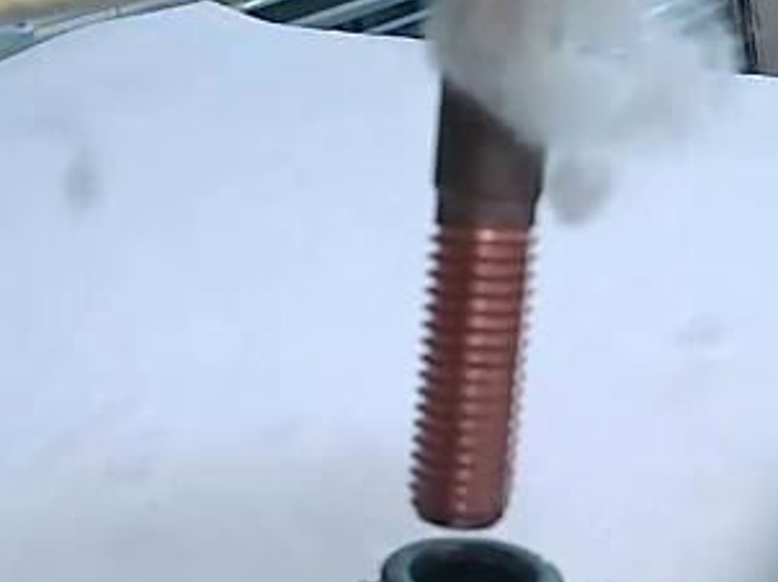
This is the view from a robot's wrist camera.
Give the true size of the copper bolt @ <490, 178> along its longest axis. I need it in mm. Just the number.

35

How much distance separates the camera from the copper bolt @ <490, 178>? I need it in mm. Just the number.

92

